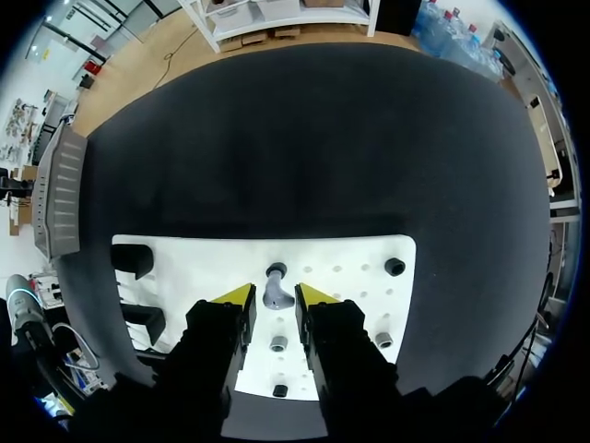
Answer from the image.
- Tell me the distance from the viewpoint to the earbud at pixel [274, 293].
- about 96 mm
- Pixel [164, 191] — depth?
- about 156 mm
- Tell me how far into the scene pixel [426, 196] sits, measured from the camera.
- about 118 mm
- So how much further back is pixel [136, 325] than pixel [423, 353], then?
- about 45 mm
